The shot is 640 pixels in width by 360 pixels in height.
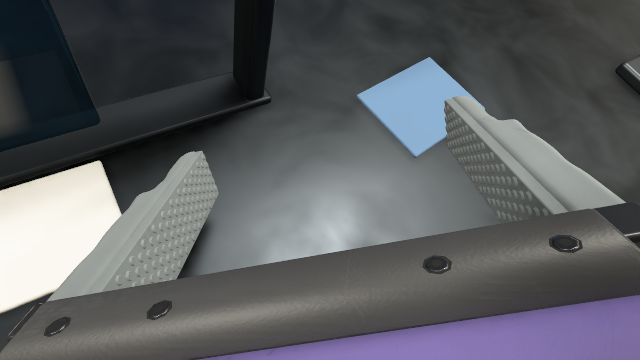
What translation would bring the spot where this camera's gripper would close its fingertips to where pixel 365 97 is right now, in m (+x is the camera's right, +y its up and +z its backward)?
(0.029, 0.042, -0.089)

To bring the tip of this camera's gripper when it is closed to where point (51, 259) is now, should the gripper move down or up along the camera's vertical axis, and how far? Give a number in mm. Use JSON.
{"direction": "down", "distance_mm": 51}

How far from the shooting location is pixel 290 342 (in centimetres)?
6.2

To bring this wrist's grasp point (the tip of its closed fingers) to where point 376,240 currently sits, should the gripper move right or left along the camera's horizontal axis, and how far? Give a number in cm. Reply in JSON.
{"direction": "right", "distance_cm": 3.0}

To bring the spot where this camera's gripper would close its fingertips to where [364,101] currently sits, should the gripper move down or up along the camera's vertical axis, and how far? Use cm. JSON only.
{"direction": "up", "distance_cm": 3.9}

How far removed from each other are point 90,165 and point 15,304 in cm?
7.3

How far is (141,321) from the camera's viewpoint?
0.235ft

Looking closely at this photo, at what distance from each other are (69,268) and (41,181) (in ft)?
0.16

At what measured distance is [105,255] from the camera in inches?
4.59

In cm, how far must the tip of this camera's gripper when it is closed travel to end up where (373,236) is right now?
6.8

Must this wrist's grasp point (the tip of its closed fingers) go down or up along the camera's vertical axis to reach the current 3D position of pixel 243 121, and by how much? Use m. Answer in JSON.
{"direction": "up", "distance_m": 0.022}

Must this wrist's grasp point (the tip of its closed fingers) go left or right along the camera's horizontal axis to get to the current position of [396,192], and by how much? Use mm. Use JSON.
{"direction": "right", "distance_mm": 45}

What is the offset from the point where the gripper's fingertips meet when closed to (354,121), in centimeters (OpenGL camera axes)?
(2.1, 2.5, -8.0)

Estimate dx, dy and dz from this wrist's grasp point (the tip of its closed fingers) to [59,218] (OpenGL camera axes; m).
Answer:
(-0.128, -0.033, -0.008)

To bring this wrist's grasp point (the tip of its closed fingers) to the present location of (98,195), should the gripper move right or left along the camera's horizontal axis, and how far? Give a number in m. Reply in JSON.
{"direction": "left", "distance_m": 0.115}

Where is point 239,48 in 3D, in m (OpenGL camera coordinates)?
(-0.046, 0.075, -0.228)

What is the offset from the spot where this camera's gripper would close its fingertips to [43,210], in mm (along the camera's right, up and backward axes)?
(-136, -29, -8)

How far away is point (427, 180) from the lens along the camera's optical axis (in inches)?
9.98

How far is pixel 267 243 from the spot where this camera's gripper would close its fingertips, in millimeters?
62

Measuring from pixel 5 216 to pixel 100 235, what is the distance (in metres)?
0.04
